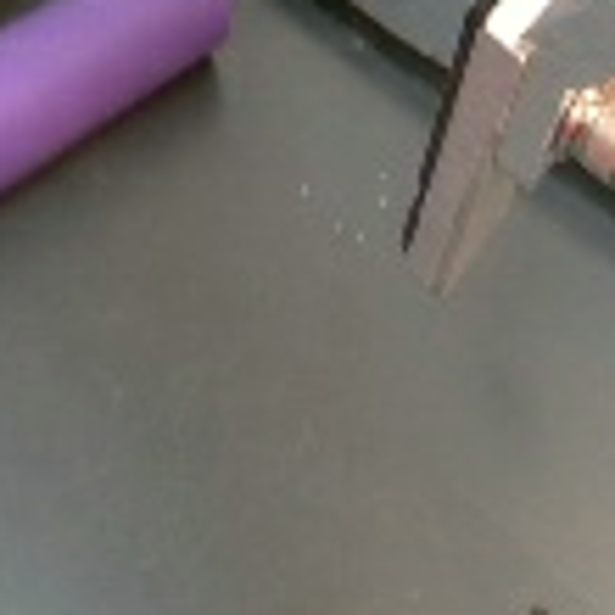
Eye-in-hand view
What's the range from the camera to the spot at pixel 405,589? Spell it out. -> twenty-three centimetres
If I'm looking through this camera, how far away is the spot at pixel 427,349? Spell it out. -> twenty-six centimetres
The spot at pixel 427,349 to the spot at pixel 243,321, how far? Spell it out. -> five centimetres
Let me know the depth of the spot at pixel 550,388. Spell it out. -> twenty-six centimetres
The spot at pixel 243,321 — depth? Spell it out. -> twenty-five centimetres
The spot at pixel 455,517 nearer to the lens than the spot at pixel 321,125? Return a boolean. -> true
